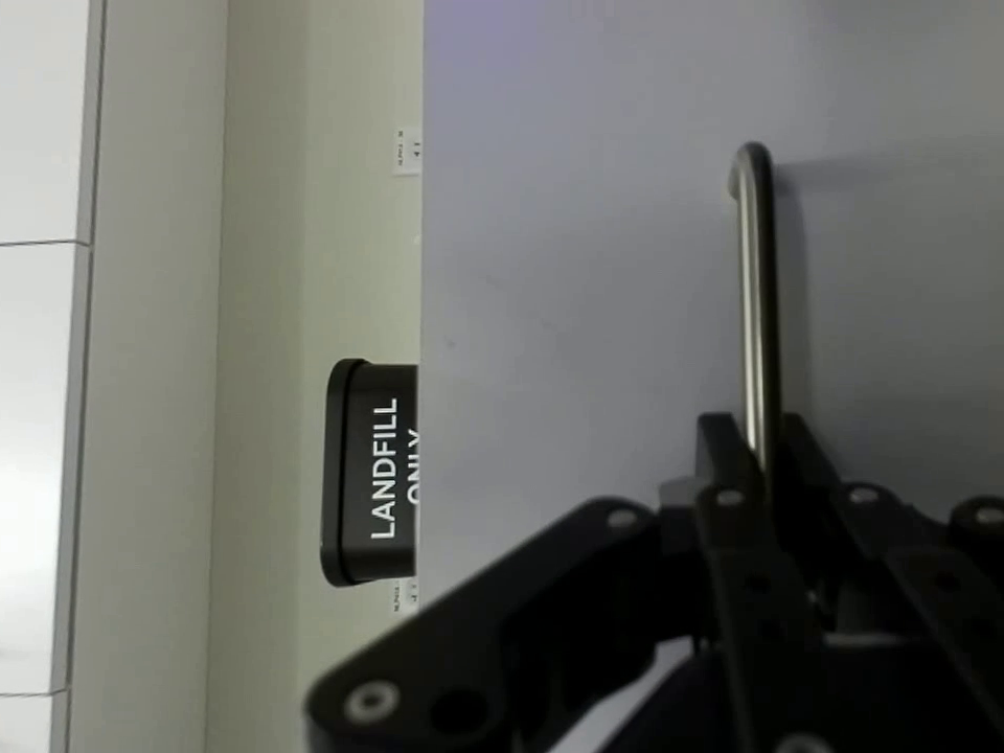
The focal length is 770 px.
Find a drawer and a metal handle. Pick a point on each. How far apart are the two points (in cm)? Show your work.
Drawer: at (5, 369), depth ≈ 71.4 cm
Metal handle: at (750, 176), depth ≈ 17.4 cm
Difference across the image ≈ 59.5 cm
Depth difference = 71.4 - 17.4 = 54.0 cm
Distance = √(difference across the image² + depth difference²) = √(59.5² + 54.0²) = 80.4 cm
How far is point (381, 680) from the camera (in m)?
0.09
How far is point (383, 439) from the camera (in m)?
0.61
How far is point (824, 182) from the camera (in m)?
0.19
